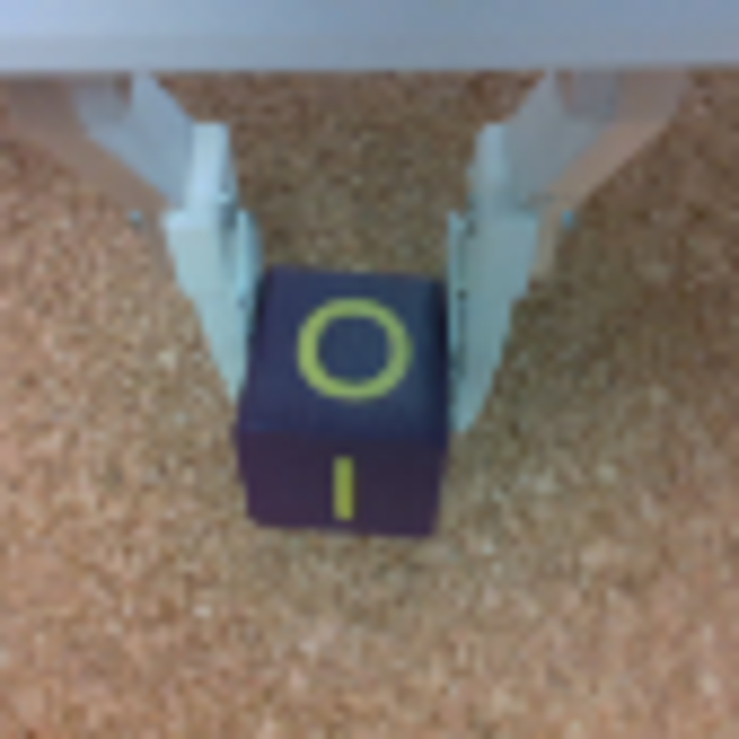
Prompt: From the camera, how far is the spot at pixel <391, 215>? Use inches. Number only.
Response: 8.4

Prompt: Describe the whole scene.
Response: Two pale gripper fingers reach down from the top of the view on either side of a dark block with yellowish markings. The surface below is a speckled brown, cork-like material, and nothing else is resting on it.

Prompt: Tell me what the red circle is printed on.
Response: The circle is yellow-green, on a dark block.

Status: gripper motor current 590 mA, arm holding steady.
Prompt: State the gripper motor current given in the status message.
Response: The gripper motor current is 590 mA.

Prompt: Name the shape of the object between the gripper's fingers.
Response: A cube.

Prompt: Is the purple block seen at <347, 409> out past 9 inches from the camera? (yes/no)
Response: no

